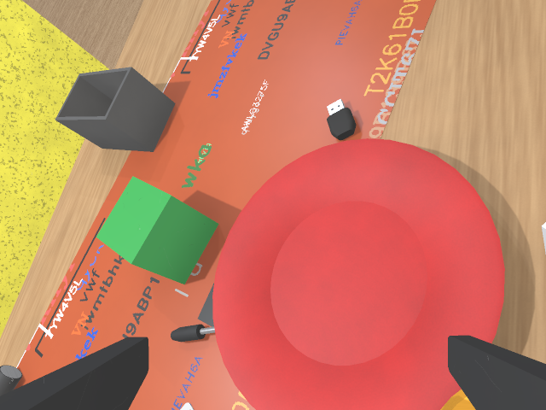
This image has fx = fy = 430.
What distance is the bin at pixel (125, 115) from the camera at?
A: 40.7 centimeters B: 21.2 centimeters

A

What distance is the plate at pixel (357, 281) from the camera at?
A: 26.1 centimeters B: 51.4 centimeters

A

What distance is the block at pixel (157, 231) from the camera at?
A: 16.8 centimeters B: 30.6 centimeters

B

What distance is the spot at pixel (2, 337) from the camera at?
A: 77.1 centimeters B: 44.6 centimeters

B

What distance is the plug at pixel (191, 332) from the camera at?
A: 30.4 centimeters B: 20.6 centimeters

A

